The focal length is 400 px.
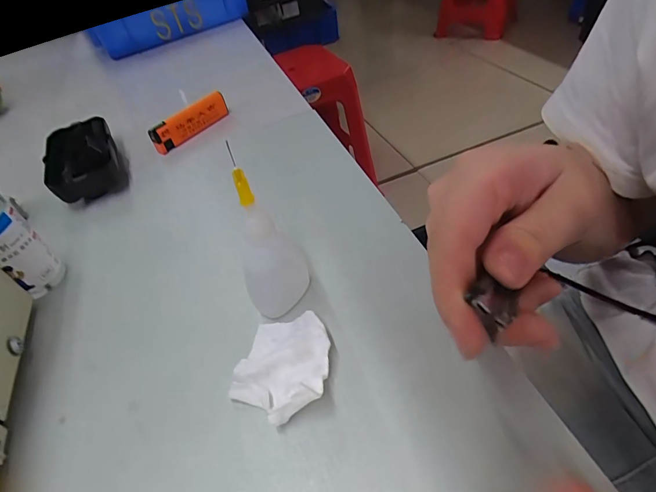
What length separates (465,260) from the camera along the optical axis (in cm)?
13.4

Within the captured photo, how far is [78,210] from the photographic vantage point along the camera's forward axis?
0.316 m

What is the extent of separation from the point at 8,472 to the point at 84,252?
14.8 cm

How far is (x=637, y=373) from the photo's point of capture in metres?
0.295

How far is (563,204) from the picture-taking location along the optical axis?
0.155m

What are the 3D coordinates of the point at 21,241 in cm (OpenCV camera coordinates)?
(-18.2, -0.3, 23.7)

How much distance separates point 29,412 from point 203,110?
274 millimetres

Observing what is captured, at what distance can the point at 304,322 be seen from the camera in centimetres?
20.5

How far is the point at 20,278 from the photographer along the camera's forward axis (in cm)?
24.1

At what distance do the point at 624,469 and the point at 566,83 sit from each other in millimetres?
285

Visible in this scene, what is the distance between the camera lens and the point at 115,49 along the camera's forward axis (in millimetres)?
557

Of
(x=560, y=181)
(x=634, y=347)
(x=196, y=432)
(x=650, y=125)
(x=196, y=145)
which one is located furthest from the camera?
(x=196, y=145)

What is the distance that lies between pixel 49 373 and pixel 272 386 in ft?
0.424

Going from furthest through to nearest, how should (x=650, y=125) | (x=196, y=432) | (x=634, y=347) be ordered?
(x=634, y=347) → (x=650, y=125) → (x=196, y=432)

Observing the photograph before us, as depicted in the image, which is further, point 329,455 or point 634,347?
point 634,347

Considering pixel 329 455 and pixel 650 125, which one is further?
pixel 650 125

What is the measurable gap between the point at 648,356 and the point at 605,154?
15.3 cm

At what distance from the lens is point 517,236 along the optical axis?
0.150 meters

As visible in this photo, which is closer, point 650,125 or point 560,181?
point 560,181

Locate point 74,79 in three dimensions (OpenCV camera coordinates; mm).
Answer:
(-394, -259, 621)

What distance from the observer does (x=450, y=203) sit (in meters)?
0.147

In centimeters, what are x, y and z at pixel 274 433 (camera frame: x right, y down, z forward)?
(-2.3, 8.3, 17.6)

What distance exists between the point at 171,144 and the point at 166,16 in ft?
0.968
